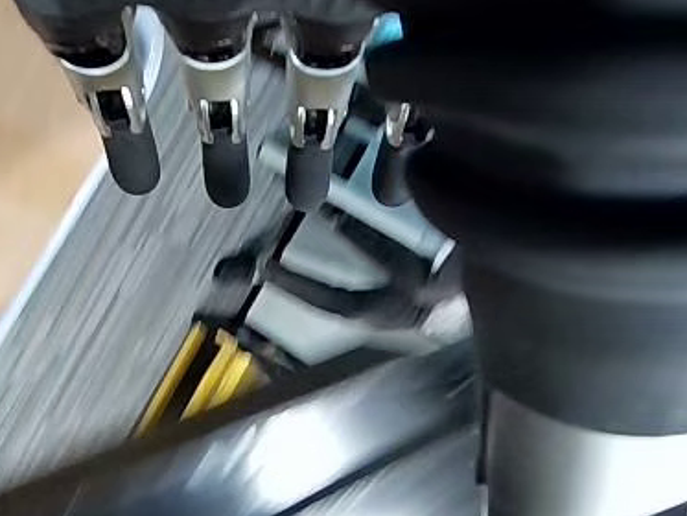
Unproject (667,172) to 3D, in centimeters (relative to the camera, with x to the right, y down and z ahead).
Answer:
(3.3, -0.8, 6.2)

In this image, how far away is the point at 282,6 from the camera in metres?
0.085

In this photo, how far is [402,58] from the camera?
7.3 cm

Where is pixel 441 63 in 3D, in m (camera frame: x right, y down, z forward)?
(0.011, -0.021, 0.068)

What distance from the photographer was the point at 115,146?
0.152 meters

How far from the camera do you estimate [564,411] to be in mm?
80

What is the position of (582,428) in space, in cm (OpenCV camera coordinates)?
(3.4, 2.4, 8.0)

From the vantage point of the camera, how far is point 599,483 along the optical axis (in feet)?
0.275

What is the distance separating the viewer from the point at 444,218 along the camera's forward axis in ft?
0.260

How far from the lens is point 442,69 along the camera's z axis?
68 mm

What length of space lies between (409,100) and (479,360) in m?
0.041

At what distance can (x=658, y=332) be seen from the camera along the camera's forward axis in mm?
68

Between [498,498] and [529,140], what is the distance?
64 mm

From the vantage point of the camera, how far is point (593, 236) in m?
0.064

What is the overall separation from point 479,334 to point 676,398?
0.026m
